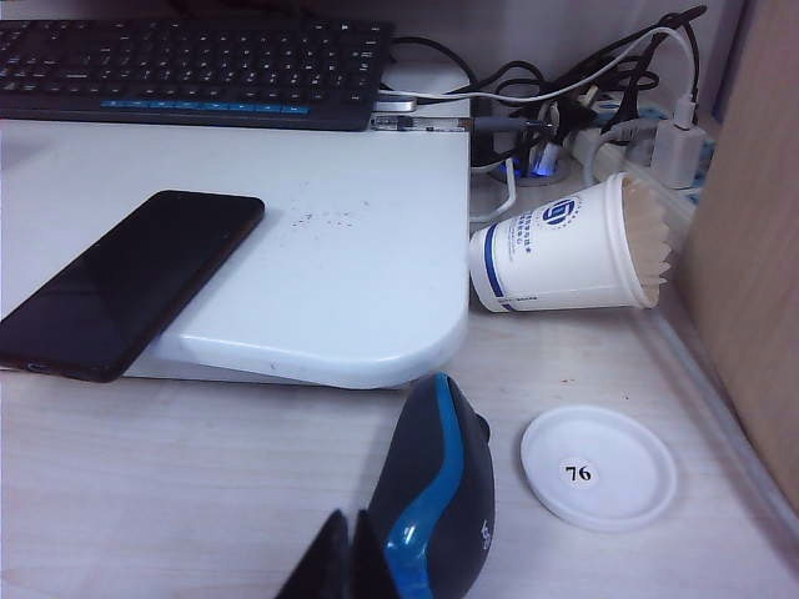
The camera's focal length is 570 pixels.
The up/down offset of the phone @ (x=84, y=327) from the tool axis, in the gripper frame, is 2.6 inches down.
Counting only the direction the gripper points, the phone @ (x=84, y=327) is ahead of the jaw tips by 5.9 inches.
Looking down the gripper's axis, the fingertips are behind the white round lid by 5.0 inches.
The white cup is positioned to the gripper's right.
